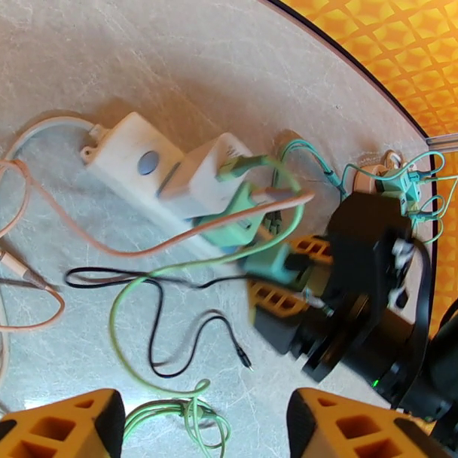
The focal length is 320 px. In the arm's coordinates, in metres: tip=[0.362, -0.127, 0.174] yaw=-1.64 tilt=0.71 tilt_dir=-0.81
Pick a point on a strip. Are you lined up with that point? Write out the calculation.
Strip: at (130, 151)
Going straight down, the gripper lands at: (93, 308)
Offset right in the image ≈ 0.014 m
Offset up in the image ≈ 0.110 m
Image right, in the arm's axes = (cos(yaw), sin(yaw)) = (cos(-1.64), sin(-1.64)) = (-0.069, -0.998)
Image up, in the arm's axes = (-sin(yaw), cos(yaw)) = (0.998, -0.069)
Move = offset right × image right + offset up × image up = 0.014 × (-0.069, -0.998) + 0.110 × (0.998, -0.069) = (0.109, -0.022) m
Goal = tip + move = (0.362, -0.127) + (0.109, -0.022) = (0.471, -0.149) m
Length of the move = √(0.109² + (-0.022)²) = 0.111 m
Lined up (within 0.02 m)? 0.111 ≥ 0.02, so no
